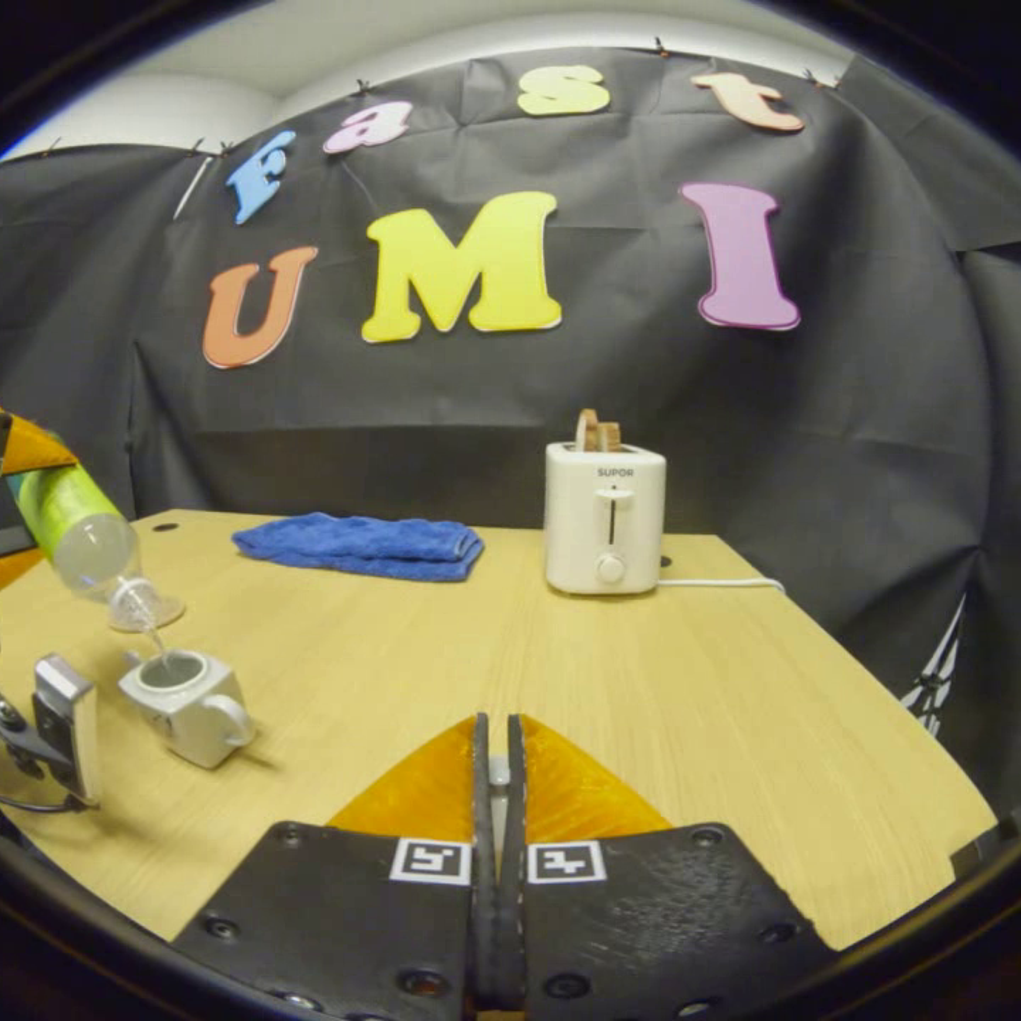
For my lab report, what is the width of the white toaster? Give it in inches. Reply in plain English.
The physical width of the white toaster comes out to 4.9in.
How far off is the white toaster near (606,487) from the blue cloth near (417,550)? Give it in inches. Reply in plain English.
The actual distance between the blue cloth near (417,550) and the white toaster near (606,487) is close to 9.8in.
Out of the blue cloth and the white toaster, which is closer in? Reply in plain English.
Between the blue cloth and the white toaster, the one more in the foreground is the white toaster.
